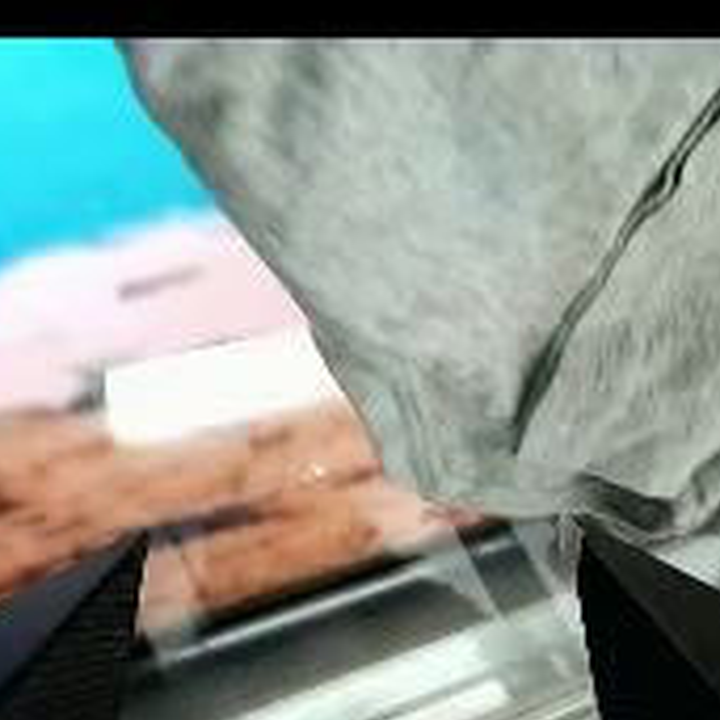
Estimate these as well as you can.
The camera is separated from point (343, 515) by 11.5 inches.
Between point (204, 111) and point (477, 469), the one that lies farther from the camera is point (477, 469).
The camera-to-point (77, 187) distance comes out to 7.5 inches.
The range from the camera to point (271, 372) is 9.6 inches.
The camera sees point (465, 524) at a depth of 12.7 inches.
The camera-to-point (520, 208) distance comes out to 9.4 inches.
